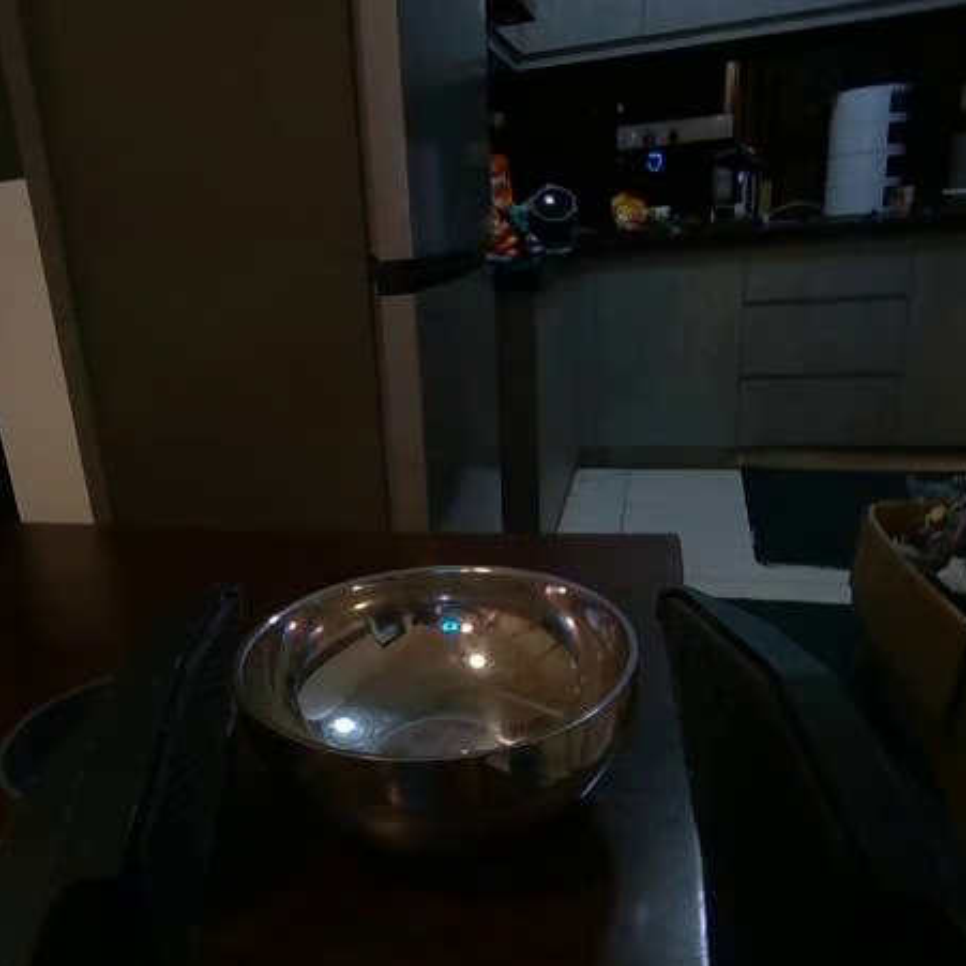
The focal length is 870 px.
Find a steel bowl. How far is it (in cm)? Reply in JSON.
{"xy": [446, 705], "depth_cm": 38.9}
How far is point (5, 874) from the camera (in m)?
0.064
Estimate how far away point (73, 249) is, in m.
1.132
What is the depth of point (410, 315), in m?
1.058
